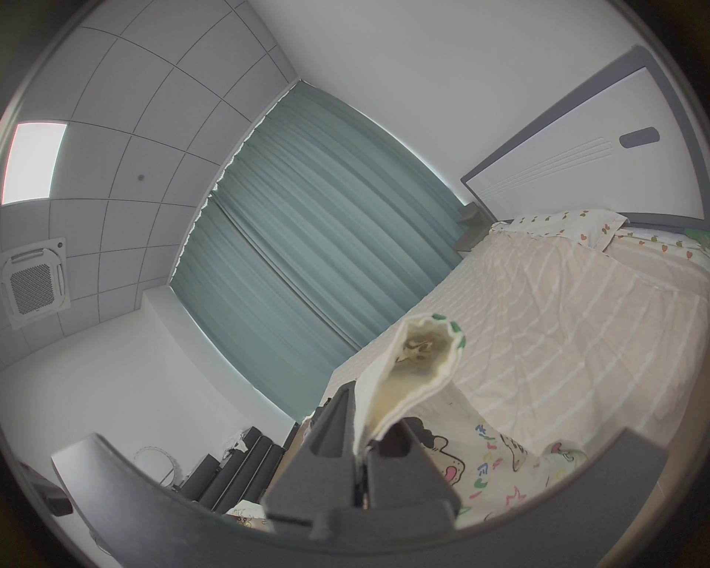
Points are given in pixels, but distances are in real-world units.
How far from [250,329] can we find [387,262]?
1787mm

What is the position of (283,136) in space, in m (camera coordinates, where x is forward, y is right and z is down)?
(1.622, -0.745, -1.544)

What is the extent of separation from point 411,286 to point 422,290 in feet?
0.386

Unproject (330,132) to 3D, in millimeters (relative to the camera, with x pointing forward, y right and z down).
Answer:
(1556, -239, -1477)

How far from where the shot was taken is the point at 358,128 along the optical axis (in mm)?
1513

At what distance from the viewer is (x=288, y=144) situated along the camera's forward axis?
5.369 feet

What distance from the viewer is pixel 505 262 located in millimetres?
712

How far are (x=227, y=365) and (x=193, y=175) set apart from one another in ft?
7.948

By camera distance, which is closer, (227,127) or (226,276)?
(227,127)

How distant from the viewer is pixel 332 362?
2057 millimetres

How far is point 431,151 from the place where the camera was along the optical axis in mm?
1238

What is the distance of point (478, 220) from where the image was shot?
1375 mm

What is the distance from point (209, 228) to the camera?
194.4 centimetres

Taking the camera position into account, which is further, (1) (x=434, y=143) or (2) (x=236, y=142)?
(2) (x=236, y=142)

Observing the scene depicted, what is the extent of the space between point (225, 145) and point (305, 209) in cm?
124.7

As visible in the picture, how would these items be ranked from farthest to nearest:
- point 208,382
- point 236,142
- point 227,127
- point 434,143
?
point 208,382 → point 236,142 → point 227,127 → point 434,143

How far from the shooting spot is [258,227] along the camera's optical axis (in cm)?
185.0

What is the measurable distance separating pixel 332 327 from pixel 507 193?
182.7cm

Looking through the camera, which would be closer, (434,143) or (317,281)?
(434,143)

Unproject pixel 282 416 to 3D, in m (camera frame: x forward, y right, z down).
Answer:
(2.257, -1.022, 1.867)

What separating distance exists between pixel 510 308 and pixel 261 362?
2571 mm

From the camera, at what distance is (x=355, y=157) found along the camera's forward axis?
1.584 m

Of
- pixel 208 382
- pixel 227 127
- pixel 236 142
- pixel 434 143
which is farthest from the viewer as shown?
pixel 208 382
